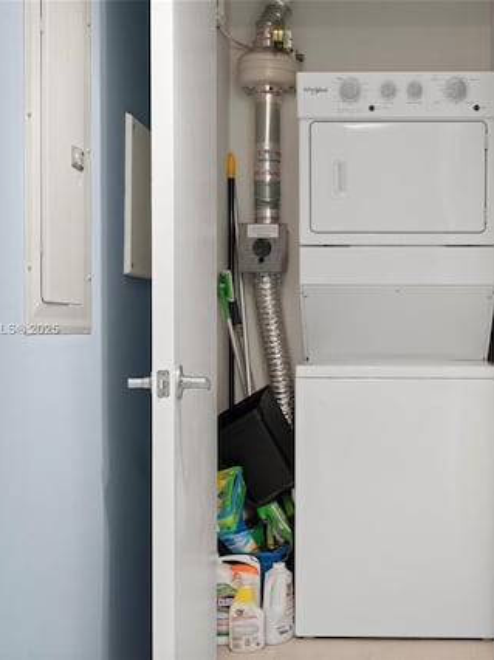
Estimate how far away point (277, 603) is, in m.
2.762
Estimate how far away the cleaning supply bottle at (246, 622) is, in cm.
267.8
